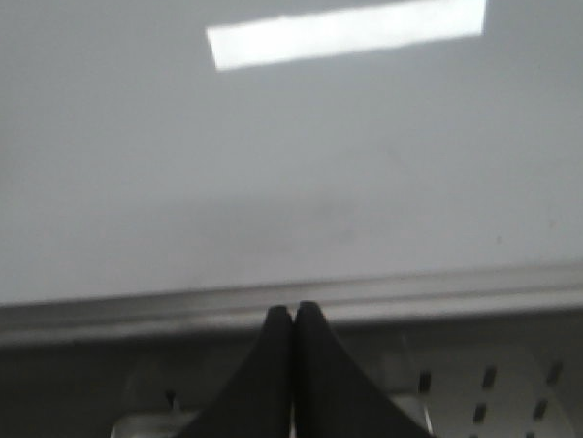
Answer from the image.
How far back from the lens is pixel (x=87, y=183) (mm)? 210
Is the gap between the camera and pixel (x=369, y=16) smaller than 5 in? Nope.
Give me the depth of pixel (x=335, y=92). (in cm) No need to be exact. 20
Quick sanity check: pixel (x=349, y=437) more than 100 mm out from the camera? Nope.
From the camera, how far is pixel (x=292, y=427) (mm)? 102
